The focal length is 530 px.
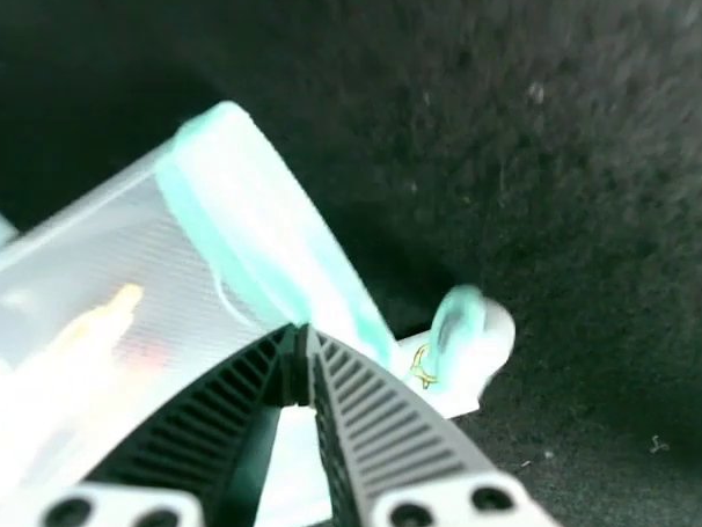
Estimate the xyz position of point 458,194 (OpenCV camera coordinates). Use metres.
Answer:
(0.030, -0.019, 0.147)

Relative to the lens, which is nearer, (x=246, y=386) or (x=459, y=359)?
(x=246, y=386)

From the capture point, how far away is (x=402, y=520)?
0.075 meters

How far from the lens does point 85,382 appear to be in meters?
0.164

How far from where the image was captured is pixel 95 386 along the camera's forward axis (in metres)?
0.165

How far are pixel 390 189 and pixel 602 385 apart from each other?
11.0 centimetres

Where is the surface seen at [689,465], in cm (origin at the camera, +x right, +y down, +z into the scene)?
(13.6, 8.1, 21.6)

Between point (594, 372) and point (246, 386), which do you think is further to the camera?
point (594, 372)

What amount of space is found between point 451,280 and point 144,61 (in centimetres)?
10.3

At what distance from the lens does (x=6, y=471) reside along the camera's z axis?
0.176m

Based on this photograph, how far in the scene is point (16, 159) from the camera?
133 millimetres

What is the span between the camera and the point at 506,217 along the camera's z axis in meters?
0.152

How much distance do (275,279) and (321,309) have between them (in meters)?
0.016

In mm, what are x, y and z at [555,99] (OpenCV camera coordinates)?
(52, -42, 136)

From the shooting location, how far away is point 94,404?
0.168m

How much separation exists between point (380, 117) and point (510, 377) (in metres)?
0.104

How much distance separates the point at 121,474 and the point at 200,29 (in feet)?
0.310

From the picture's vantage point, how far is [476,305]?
160mm

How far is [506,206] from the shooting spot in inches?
5.93

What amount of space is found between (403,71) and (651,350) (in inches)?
5.09
